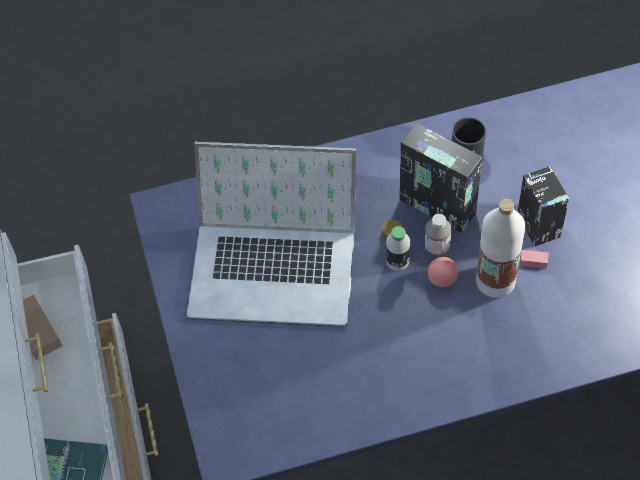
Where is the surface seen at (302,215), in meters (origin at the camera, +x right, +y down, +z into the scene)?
(-0.040, -0.056, 3.073)

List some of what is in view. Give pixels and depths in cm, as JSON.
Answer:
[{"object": "block", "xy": [534, 259], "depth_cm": 302.2}]

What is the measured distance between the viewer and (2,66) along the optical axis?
441.8 cm

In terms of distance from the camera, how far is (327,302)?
299.8cm

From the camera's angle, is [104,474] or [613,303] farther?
[104,474]

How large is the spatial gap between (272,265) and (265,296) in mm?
81

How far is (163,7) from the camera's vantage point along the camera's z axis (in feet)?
14.841

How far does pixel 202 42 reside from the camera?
174.75 inches

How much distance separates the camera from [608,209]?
10.203ft

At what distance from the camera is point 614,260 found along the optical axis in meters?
3.039

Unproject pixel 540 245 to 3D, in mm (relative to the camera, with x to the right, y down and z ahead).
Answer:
(500, 12, 3067)

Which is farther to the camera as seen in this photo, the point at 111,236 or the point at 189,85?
the point at 189,85

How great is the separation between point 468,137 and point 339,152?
15.06 inches

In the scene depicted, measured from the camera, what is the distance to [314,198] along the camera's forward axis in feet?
9.989

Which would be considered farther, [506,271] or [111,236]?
[111,236]

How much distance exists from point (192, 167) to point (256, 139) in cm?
22.0

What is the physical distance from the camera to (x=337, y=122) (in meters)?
4.249

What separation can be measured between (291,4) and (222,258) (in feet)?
5.468
